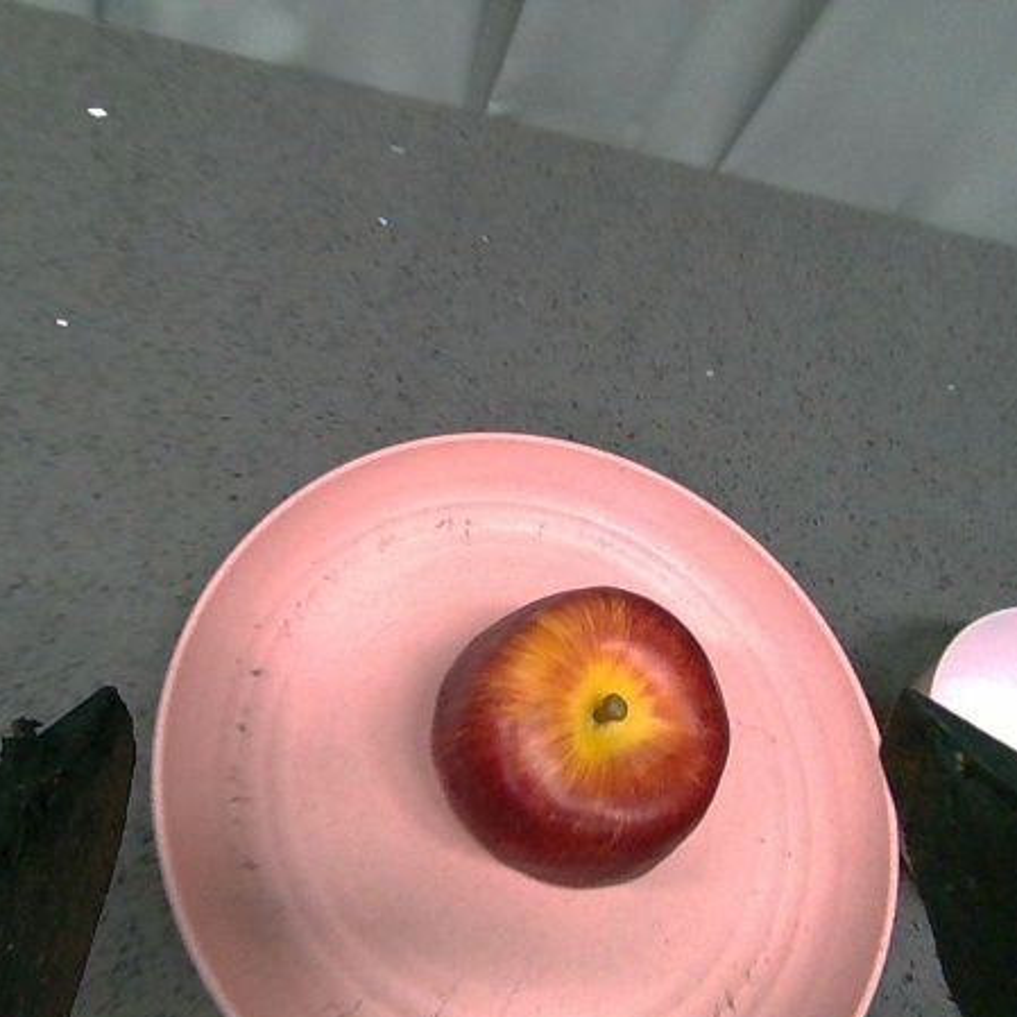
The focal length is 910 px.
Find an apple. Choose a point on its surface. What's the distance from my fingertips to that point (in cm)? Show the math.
Where the fingertips would meet: at (506, 722), depth ≈ 10.2 cm
Apple: at (580, 719), depth ≈ 22.5 cm
Ahead = object depth − fingertip depth = 22.5 − 10.2 = 12.3 cm
Right of the fingertips ≈ 3.1 cm
Down from the fingertips ≈ 2.2 cm
Straight-line distance = √(ahead² + right² + down²) = √(12.3² + 3.1² + 2.2²) = 12.9 cm
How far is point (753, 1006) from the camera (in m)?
0.262
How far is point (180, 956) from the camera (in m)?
0.251
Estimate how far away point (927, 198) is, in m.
0.477
